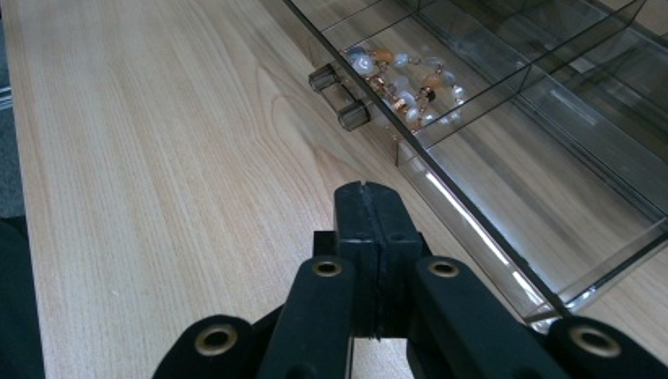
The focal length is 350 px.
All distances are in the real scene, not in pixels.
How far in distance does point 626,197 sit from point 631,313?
56mm

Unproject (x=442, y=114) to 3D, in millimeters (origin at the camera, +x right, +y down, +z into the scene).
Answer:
(47, -32, 151)

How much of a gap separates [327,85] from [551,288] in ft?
0.41

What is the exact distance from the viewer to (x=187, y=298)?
0.14m

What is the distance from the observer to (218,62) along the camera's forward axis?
0.21 meters

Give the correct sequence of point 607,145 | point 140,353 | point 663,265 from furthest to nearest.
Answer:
1. point 607,145
2. point 663,265
3. point 140,353

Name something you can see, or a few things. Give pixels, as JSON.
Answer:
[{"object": "beaded bracelet", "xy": [402, 80]}]

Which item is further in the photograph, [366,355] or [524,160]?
[524,160]

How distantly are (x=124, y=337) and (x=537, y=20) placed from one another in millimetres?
291

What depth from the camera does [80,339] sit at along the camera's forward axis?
0.13 meters

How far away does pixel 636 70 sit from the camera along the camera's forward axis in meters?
0.21

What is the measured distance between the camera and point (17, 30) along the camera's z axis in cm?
22.2

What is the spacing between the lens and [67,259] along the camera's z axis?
0.468 ft

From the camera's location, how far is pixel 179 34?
0.732 ft

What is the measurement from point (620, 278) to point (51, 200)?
244 mm

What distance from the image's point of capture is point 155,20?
0.23m

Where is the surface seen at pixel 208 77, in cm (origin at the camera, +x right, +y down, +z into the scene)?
(-7.2, -6.5, 20.3)

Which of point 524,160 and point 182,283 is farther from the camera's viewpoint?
point 524,160
